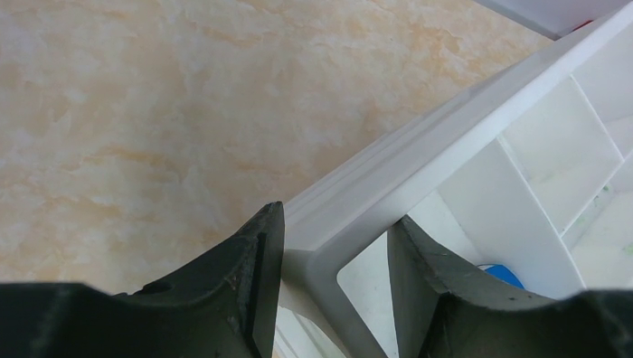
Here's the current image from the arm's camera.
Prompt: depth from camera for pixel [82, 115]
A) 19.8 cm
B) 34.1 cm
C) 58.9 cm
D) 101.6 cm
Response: B)

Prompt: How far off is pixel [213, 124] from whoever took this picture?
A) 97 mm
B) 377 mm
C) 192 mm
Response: B)

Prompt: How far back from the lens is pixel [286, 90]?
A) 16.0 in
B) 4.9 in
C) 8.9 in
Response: A)

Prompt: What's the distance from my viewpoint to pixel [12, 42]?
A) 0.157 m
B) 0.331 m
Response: B)

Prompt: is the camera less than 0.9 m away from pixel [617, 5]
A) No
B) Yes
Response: B)

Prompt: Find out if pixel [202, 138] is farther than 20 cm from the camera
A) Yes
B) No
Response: A)

